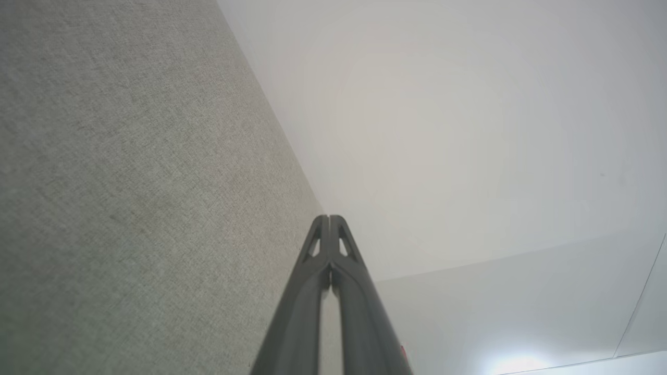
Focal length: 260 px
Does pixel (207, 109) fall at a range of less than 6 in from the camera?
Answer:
nope
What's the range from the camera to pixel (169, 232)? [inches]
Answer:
Approximately 6.5 in.
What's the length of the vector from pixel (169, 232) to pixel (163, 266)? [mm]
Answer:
Roughly 22 mm in a straight line.
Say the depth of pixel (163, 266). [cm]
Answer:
The camera is 15.5 cm from pixel (163, 266).
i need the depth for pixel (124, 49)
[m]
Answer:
I'd say 0.172 m.
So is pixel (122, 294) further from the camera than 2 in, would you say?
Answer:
yep
